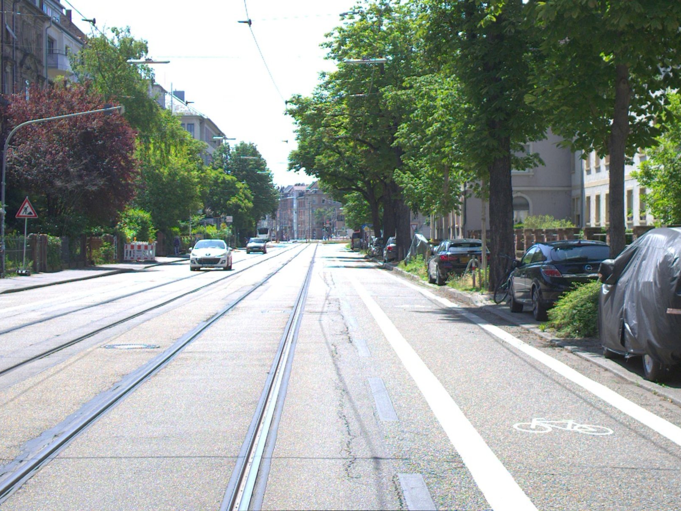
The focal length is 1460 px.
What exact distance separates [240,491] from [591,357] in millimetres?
11251

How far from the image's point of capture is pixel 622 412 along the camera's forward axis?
13.5 metres

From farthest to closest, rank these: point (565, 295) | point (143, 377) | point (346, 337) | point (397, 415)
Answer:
point (565, 295), point (346, 337), point (143, 377), point (397, 415)

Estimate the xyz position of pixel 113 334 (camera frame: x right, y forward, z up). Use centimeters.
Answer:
(-354, 2274, -121)

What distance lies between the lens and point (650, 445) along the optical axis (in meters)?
11.3

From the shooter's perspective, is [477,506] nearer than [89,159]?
Yes

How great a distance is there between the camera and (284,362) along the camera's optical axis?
59.2ft

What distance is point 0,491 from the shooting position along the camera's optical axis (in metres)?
8.80

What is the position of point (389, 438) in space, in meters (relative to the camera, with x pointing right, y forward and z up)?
(0.38, 11.27, -1.41)

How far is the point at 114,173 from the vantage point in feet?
224

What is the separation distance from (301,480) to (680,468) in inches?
111

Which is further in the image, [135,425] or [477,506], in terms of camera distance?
[135,425]

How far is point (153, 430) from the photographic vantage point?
11.4 metres

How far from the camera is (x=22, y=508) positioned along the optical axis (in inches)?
321

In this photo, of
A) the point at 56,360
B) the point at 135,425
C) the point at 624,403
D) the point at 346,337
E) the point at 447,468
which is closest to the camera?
the point at 447,468

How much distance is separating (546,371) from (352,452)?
287 inches

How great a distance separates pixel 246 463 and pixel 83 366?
7594 millimetres

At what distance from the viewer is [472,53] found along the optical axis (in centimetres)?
3491

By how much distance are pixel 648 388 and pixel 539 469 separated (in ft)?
20.0

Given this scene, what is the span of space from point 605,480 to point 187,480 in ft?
9.06

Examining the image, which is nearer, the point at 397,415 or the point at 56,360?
the point at 397,415

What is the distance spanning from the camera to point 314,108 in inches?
3026

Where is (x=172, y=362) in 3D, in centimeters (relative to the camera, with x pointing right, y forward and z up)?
(-207, 1796, -130)
